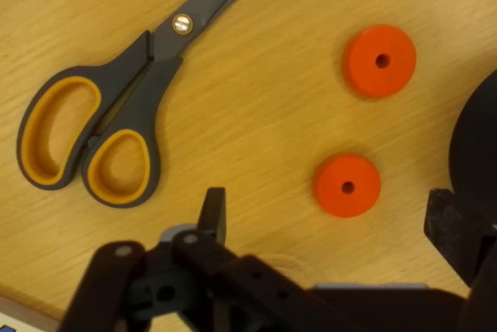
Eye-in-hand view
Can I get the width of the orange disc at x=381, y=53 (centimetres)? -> approx. 3.7 centimeters
